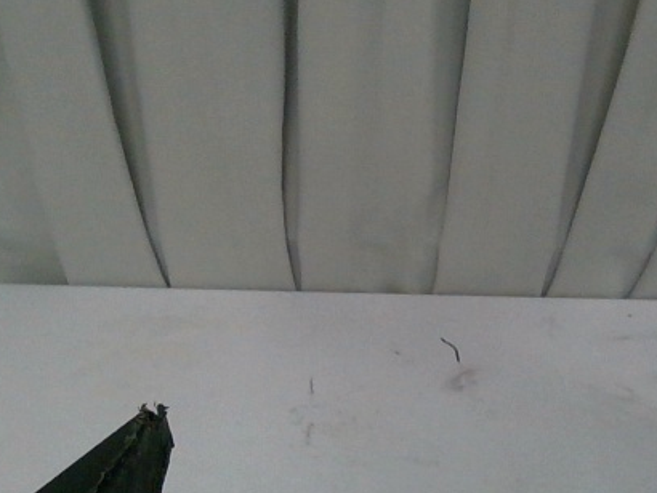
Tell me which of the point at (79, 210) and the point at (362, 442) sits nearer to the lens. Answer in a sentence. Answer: Of the point at (79, 210) and the point at (362, 442), the one in front from the camera's view is the point at (362, 442).
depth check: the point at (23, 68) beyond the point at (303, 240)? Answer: No
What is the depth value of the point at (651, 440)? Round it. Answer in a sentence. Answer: From where the picture was taken, the point at (651, 440) is about 45 cm away.
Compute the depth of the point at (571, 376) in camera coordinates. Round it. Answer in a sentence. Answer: The distance between the lens and the point at (571, 376) is 51 cm.
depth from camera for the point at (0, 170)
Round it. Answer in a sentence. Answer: The distance between the lens and the point at (0, 170) is 56 cm.
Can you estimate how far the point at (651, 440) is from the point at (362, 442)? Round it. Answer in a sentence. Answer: Taking depth into account, the point at (362, 442) and the point at (651, 440) are 21 cm apart.
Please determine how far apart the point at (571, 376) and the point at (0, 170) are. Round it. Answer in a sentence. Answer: The point at (571, 376) and the point at (0, 170) sit about 51 cm from each other.
